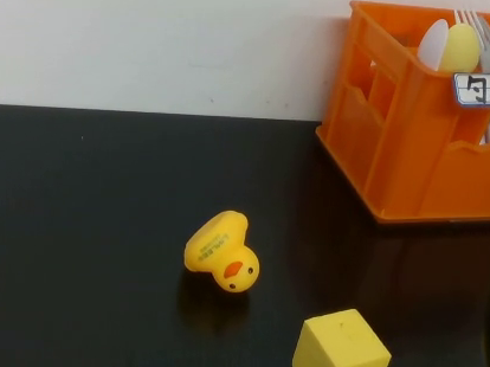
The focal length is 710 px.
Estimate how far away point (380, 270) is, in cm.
51.9
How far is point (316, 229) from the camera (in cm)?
54.6
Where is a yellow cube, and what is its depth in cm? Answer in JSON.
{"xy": [342, 352], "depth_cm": 38.8}
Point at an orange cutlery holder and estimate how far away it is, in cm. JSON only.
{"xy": [450, 162], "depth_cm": 55.1}
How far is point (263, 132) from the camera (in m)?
0.664
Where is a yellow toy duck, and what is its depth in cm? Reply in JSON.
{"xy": [224, 253], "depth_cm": 44.9}
